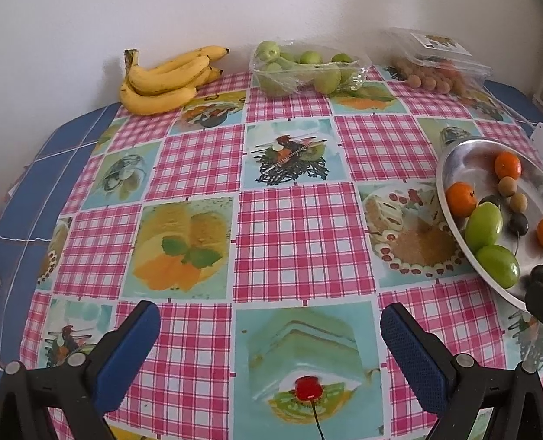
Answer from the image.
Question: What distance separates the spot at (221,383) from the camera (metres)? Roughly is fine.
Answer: 0.18 metres

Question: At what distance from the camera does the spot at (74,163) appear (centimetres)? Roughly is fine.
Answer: 39 centimetres

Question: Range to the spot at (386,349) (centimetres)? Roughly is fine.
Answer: 18 centimetres

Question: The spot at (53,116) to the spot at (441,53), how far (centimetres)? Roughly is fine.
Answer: 91 centimetres

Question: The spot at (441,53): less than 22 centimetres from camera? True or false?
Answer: False

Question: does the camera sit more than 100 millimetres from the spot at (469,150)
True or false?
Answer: True

